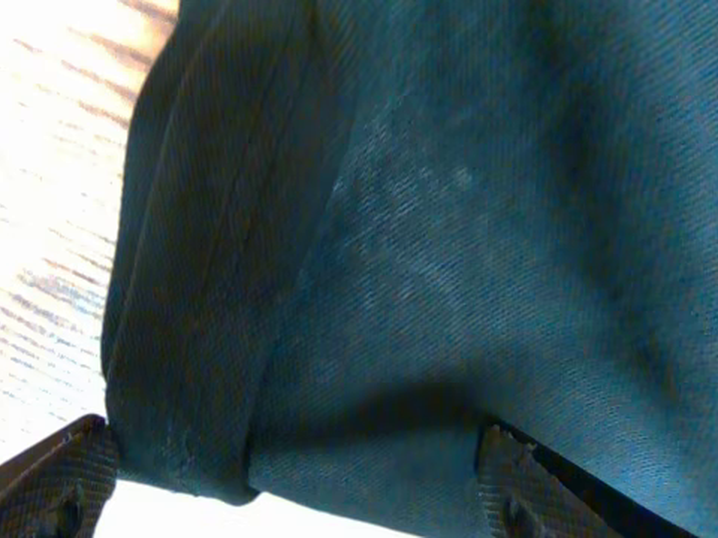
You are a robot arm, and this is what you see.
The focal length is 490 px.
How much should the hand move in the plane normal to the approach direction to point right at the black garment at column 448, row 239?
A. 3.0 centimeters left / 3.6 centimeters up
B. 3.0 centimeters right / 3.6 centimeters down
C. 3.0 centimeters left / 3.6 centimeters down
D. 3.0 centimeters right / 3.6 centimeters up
D. 3.0 centimeters right / 3.6 centimeters up
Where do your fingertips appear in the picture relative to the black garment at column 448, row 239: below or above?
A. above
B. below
B. below
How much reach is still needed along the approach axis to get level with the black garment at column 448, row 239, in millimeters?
17 millimeters
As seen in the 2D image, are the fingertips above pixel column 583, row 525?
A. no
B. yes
B. yes
